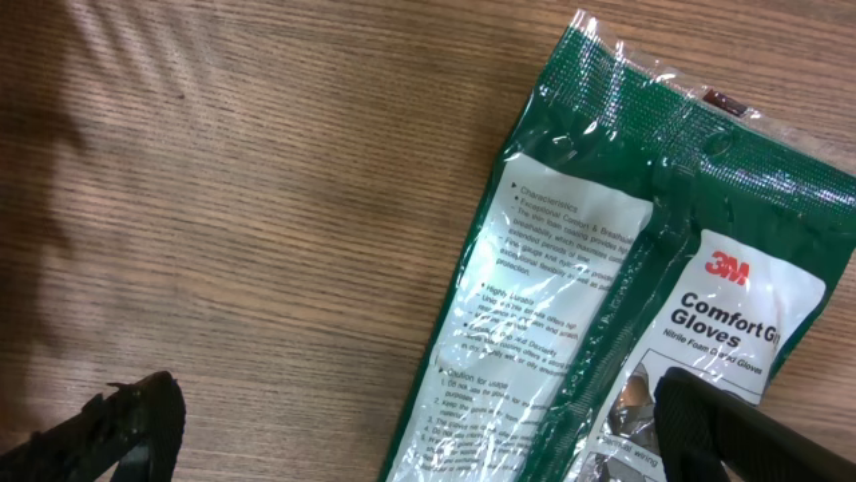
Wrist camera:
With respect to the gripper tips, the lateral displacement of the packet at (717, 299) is 10 centimetres right.
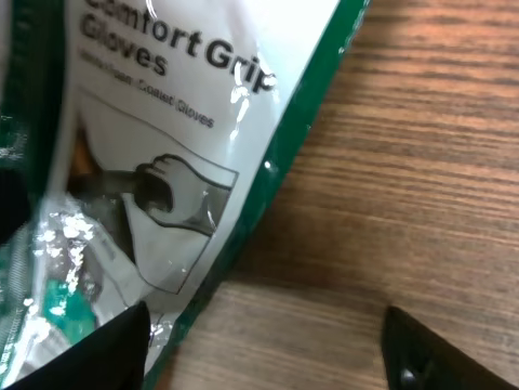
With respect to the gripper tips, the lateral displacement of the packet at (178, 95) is 2 centimetres left.
